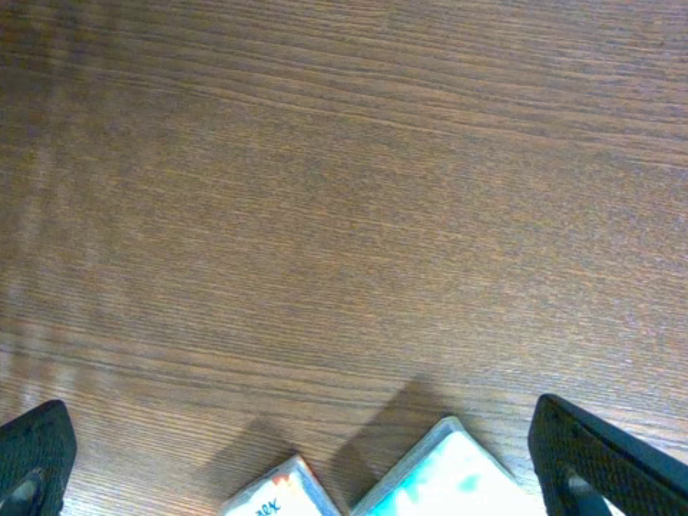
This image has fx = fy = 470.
The distance between the lens and the point at column 35, row 389 is 25.2 centimetres.
From where the picture was taken, the point at column 404, row 141 is about 25.3 centimetres away.
The distance from the camera to the point at column 121, row 40 is 25.7 centimetres.
The estimated depth of the point at column 417, row 91 from the camera is 25.4 centimetres.
